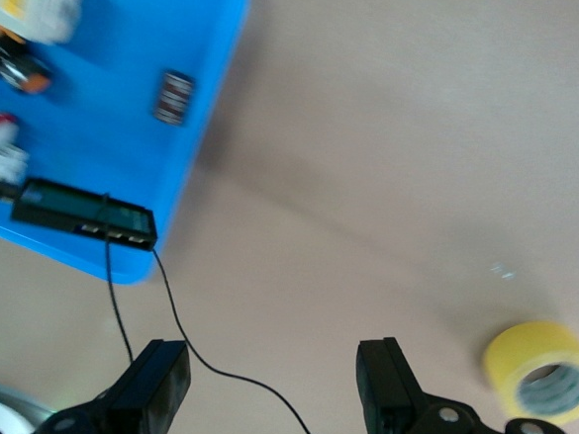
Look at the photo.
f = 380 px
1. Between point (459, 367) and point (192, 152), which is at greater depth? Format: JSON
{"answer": "point (459, 367)"}
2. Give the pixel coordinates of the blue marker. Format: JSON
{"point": null}
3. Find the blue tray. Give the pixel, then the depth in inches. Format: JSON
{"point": [127, 123], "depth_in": 14.6}
